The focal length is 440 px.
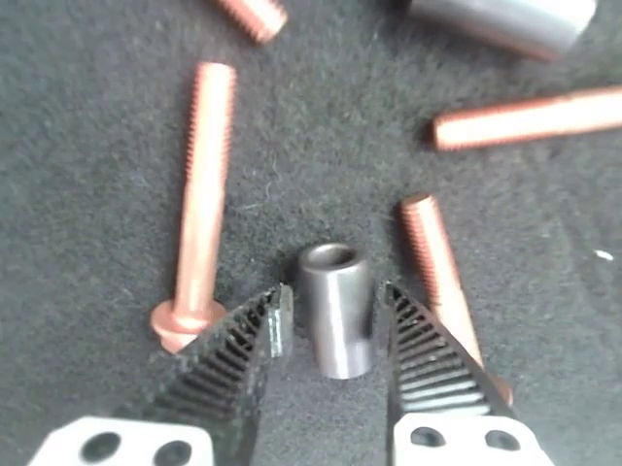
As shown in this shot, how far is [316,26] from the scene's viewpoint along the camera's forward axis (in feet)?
0.378

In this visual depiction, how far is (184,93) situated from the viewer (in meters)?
0.120

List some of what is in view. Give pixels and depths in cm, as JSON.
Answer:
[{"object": "sleeve", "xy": [335, 331], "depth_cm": 12.0}]

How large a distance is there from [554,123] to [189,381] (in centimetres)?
10.8

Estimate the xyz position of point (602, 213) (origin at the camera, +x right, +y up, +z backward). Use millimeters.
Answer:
(91, 4, -136)

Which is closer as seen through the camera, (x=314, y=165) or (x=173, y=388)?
(x=173, y=388)

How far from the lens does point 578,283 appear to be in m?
0.144

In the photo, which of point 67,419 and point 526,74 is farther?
point 67,419

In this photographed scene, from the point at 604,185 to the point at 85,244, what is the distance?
6.21 inches

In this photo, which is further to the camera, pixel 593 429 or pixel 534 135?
pixel 593 429

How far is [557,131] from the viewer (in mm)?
117

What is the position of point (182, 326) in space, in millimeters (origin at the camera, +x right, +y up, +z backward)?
(-38, -31, -136)

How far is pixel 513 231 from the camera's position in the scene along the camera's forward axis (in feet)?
0.450

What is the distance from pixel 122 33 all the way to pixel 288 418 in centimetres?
13.5

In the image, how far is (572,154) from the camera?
0.425 ft

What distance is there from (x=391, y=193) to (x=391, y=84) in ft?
0.101

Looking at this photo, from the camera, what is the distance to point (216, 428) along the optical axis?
81mm

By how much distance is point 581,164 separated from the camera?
131mm
